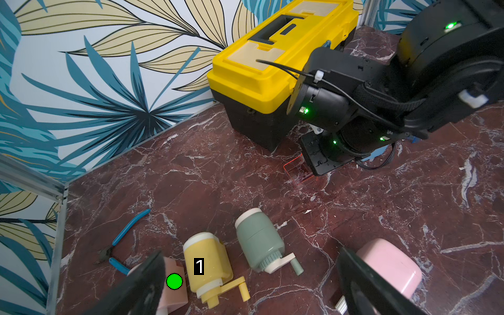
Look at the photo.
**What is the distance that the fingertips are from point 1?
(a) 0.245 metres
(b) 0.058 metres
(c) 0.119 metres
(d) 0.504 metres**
(a)

